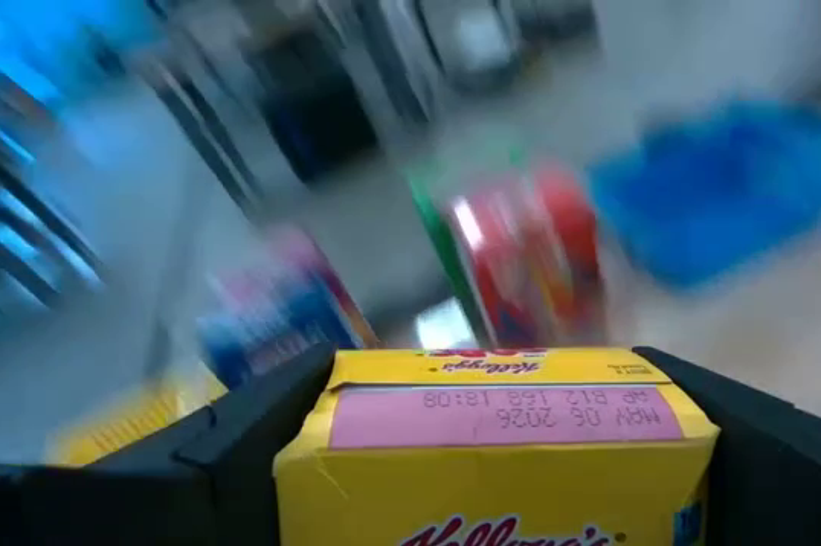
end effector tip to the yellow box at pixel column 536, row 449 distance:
3.9 centimeters
